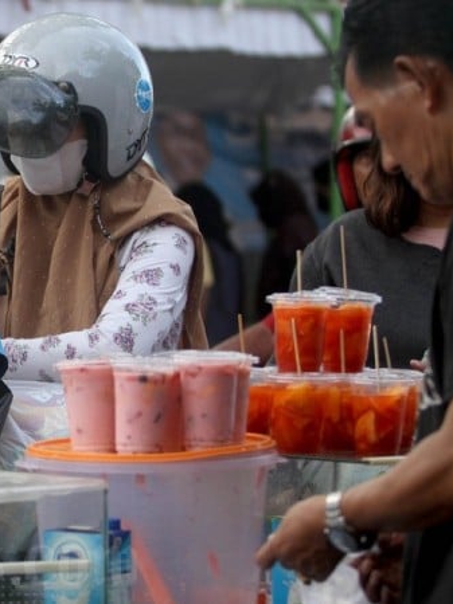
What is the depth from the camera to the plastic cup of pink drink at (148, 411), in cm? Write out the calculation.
Opposite edges: (148, 356), (148, 453)
True size across the view ~ 18.3 cm
Size in the image = 453 - 356 = 97 px
Focal length ~ 1850 px
Depth = focal length * true size / size in the image = 1850 * 18.3 / 97 = 349.0 cm
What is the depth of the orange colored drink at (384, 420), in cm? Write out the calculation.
Opposite edges: (379, 372), (379, 456)
True size across the view ~ 17.5 cm
Size in the image = 456 - 372 = 84 px
Depth = focal length * true size / size in the image = 1850 * 17.5 / 84 = 385.4 cm
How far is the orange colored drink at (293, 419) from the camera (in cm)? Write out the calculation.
Opposite edges: (300, 374), (295, 454)
True size across the view ~ 16.8 cm
Size in the image = sqrt((300 - 295)**2 + (454 - 374)**2) = 80 px
Depth = focal length * true size / size in the image = 1850 * 16.8 / 80 = 388.5 cm
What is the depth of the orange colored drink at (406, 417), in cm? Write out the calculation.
Opposite edges: (398, 369), (403, 454)
True size across the view ~ 18.0 cm
Size in the image = sqrt((403 - 398)**2 + (454 - 369)**2) = 85 px
Depth = focal length * true size / size in the image = 1850 * 18.0 / 85 = 391.8 cm
